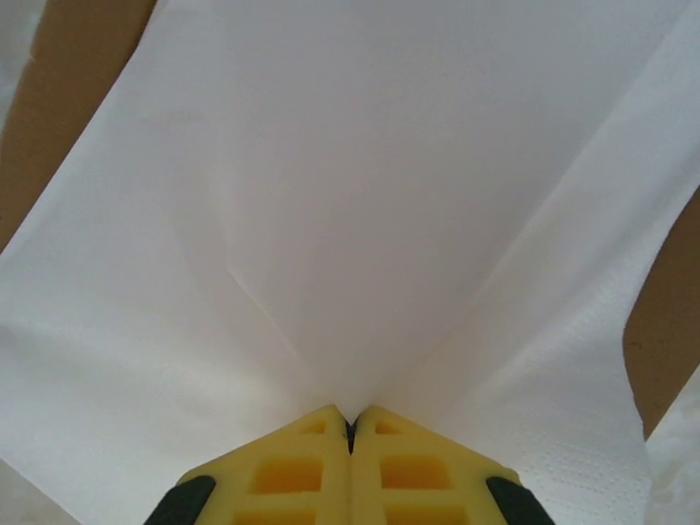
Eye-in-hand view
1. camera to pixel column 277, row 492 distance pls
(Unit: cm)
7 centimetres
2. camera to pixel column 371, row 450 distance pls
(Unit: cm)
7 centimetres
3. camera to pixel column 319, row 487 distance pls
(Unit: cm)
7 centimetres
